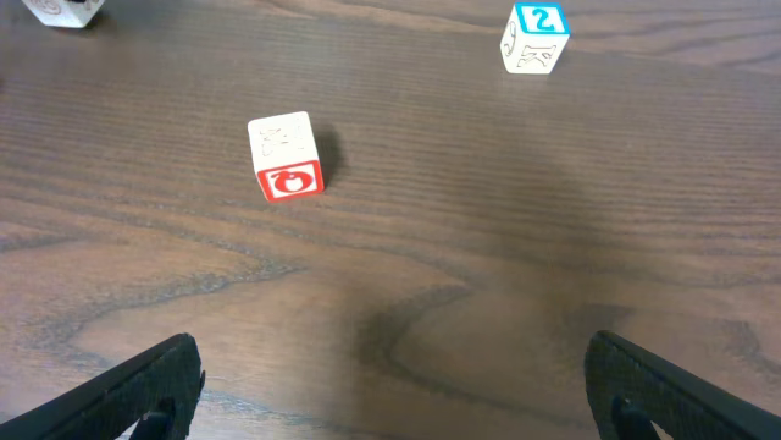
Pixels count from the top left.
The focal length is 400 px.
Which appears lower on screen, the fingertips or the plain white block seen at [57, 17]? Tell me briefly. In the image, the fingertips appear lower than the plain white block seen at [57, 17].
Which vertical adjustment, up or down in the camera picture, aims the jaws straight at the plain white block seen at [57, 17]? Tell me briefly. Looks like up.
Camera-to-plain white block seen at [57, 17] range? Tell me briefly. Close to 0.246 metres.
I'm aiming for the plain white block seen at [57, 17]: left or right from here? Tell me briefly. Left, I think.
